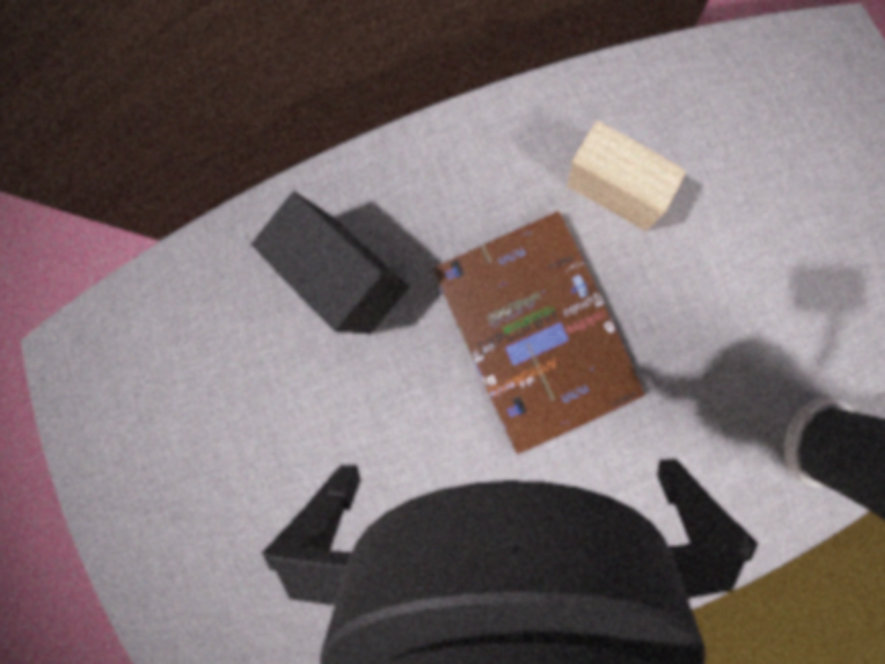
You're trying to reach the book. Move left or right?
right
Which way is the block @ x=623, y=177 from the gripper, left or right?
right
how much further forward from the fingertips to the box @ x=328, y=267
221mm
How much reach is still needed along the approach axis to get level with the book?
260mm
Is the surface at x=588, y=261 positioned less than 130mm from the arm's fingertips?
no
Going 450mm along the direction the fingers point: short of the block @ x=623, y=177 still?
no
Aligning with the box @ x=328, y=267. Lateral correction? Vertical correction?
left by 137mm / up by 15mm
